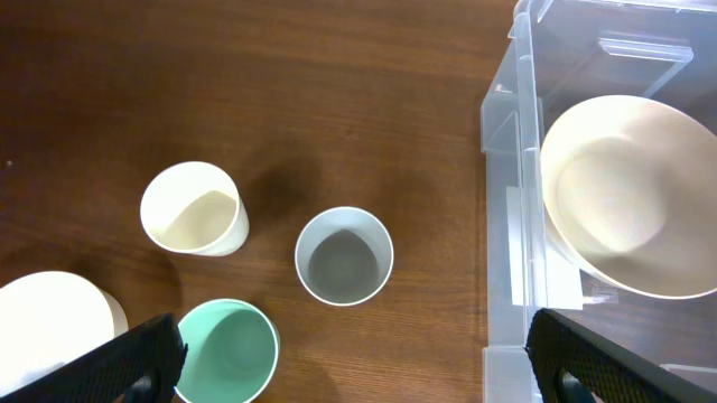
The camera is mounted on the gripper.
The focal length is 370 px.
Depth aside, aligning with the green cup needs a move of five inches to the left and seven inches down.
Depth-wise, along the approach, the green cup lies in front of the fingers by seven inches.
